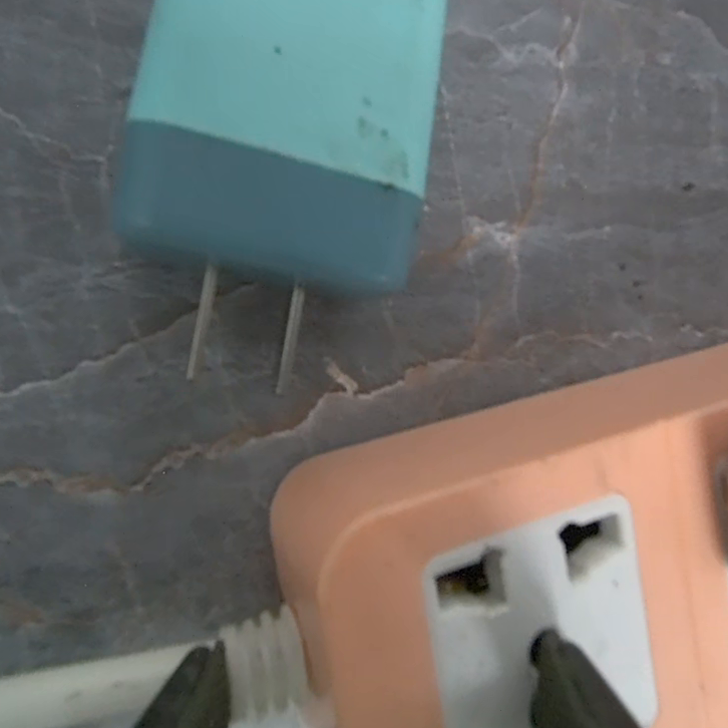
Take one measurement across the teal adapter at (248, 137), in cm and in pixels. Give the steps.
True size: about 4.0 cm
Opposite edges: (126, 117), (426, 168)
Apparent size = sqrt((426 - 126)^2 + (168 - 117)^2) = 304 px
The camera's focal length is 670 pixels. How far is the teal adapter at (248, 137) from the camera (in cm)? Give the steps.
Depth = focal length * true size / apparent size = 670 * 4.0 / 304 = 8.8 cm
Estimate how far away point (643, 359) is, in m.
0.138
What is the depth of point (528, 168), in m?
0.131
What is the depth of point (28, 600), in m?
0.101
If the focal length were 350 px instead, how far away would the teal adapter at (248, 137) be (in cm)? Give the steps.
Depth = focal length * true size / apparent size = 350 * 4.0 / 304 = 4.6 cm
